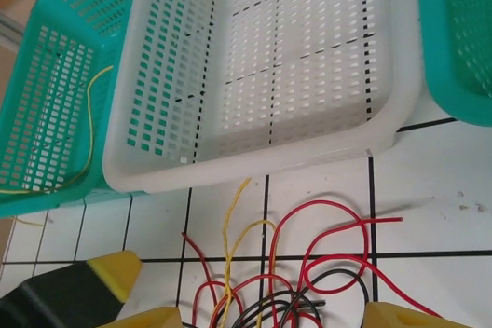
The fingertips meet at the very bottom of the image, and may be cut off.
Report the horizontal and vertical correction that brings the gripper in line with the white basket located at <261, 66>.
Left by 5 millimetres; up by 14 millimetres.

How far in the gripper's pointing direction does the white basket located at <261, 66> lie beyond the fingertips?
344 millimetres.

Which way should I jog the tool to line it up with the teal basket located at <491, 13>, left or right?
Right.

